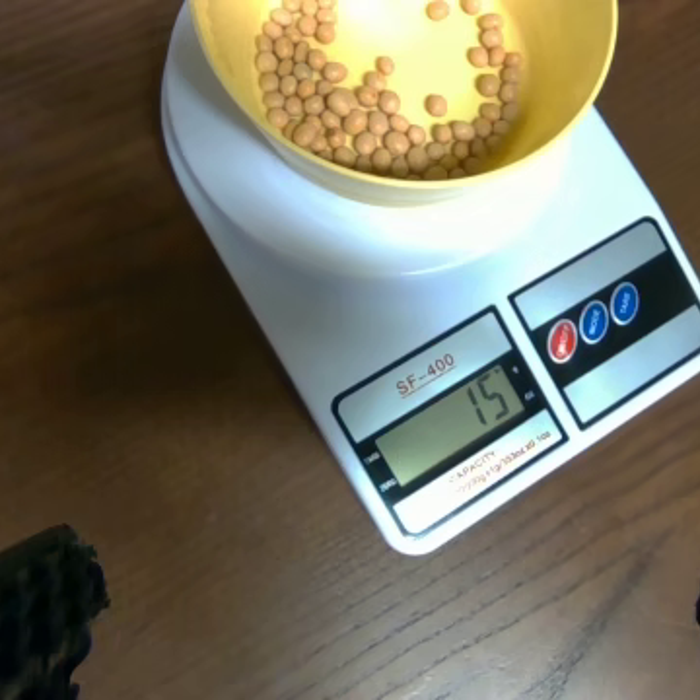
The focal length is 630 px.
The displacement from the fingertips to the white digital scale located at (360,273) in the end-effector frame is 1.5 centimeters to the left, 0.1 centimeters up and 13.4 centimeters forward.
In gripper coordinates, the offset from the fingertips to the pale yellow bowl located at (568,88) is 4.9 centimeters to the right, 6.0 centimeters up and 13.3 centimeters forward.
